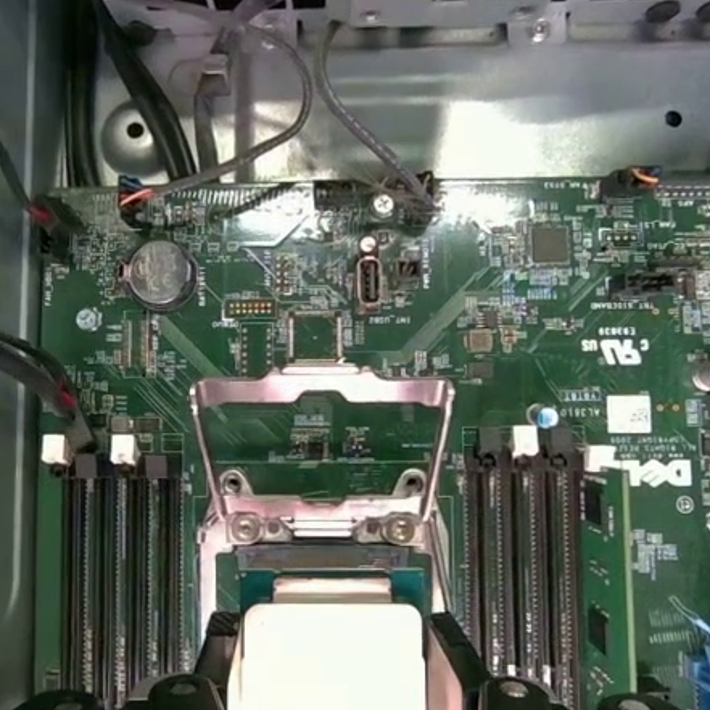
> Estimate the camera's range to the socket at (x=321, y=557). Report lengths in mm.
155
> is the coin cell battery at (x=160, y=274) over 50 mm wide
no
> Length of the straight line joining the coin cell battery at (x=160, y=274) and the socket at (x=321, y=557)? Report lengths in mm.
99
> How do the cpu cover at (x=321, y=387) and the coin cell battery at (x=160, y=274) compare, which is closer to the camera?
cpu cover
